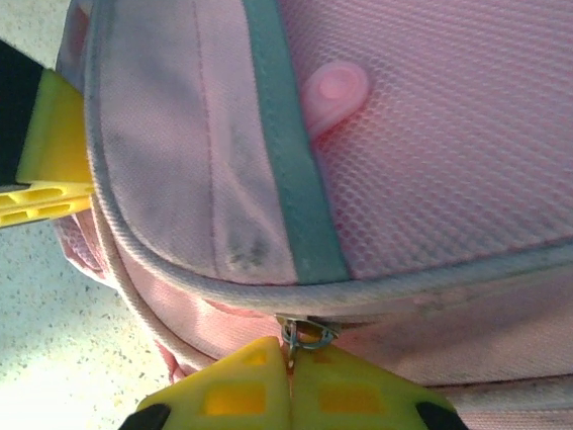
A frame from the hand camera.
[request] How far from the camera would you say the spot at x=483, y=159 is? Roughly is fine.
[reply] About 71 mm from the camera.
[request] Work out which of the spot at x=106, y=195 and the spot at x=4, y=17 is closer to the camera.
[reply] The spot at x=106, y=195, by the look of it.
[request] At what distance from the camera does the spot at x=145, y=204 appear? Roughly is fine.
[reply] 92 mm from the camera.
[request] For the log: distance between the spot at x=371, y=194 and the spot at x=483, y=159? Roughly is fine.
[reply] approx 21 mm
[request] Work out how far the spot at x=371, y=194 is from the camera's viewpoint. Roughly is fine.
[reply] 77 mm, roughly.
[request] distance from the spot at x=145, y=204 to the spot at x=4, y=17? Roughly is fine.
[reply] About 404 mm, straight-line.
